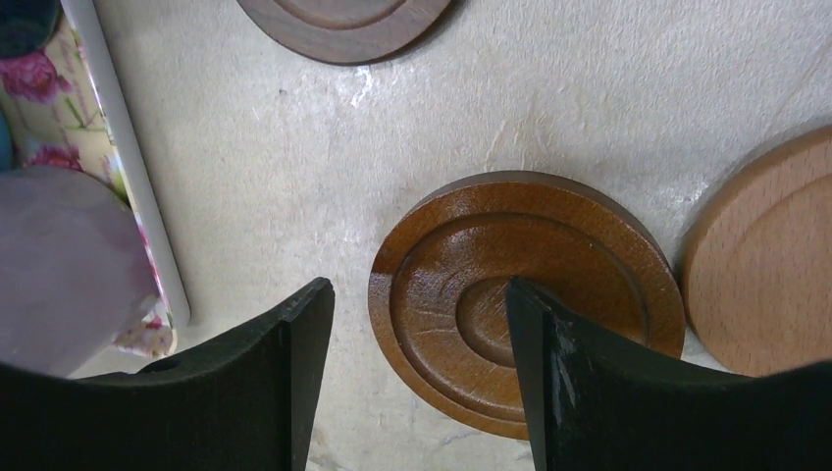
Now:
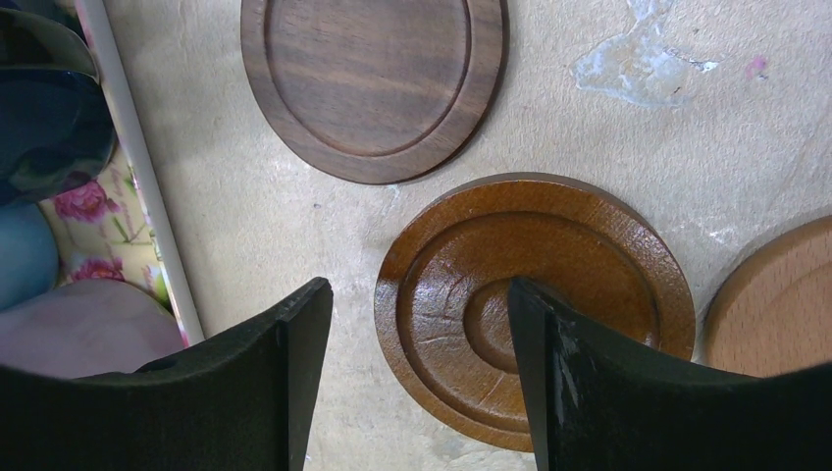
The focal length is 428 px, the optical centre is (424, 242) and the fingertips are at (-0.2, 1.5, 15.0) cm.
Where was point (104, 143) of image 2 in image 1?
[47, 6]
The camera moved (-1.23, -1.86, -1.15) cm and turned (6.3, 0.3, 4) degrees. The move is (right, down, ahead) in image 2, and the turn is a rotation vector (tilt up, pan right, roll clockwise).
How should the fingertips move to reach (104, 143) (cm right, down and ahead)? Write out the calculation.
In image 1: (47, 6)
Lens distortion: small
Without the rotation = (47, 6) rotated by (-6.3, -0.3, -4) degrees = (48, 88)
Disparity in x = 48 − 104 = -56 px
Pixels from centre = 48 − 424 = -376 px
Depth = (focal length × move right − pixels from centre × move ahead) / disparity = (428 × (-1.23) − (-376) × (-1.15)) / (-56) = (-526.44 − 432.4) / (-56) = -958.84 / (-56) = 17.1 cm
Right of the camera ≈ -13.0 cm
Down from the camera ≈ -4.0 cm
Offset = (right, down, depth) − fingertips = (-13.0, -4.0, 17.1) − (-0.2, 1.5, 15.0) = (-12.8, -5.5, 2.1) cm
Would closing now pinch that exact spot? no
